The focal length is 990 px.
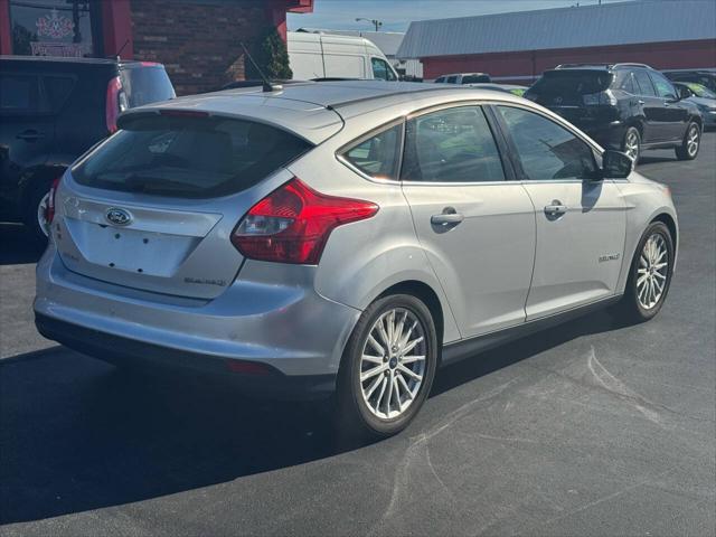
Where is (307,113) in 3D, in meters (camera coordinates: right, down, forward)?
(-0.24, -0.74, 4.73)

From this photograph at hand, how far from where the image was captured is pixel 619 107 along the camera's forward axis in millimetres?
15945

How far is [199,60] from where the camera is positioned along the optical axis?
18719 mm

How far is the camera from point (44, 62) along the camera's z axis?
943cm

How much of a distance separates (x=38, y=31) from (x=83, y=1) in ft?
3.47

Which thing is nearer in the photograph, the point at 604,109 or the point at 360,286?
the point at 360,286

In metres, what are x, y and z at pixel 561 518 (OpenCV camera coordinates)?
(0.83, 1.02, 4.02)

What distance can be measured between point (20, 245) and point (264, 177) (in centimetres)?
619

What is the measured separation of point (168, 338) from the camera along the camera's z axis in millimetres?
4316

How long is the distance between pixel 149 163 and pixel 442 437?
1.95 metres

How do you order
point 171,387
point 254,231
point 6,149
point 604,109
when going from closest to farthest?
point 254,231
point 171,387
point 6,149
point 604,109

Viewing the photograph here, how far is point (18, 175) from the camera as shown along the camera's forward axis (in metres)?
9.05

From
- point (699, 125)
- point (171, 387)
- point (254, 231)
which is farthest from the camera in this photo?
point (699, 125)

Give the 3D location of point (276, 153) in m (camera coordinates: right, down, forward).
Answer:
(-0.37, -0.52, 4.49)

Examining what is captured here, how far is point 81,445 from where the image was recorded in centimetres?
470

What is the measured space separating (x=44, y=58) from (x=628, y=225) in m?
5.92

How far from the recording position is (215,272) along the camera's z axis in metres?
4.27

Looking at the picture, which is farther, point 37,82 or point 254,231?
point 37,82

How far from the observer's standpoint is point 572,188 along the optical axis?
19.7ft

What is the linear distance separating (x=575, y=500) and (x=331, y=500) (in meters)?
1.03

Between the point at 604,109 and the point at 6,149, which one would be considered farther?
the point at 604,109

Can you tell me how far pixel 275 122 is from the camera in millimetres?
4570

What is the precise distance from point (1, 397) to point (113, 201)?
1489 millimetres
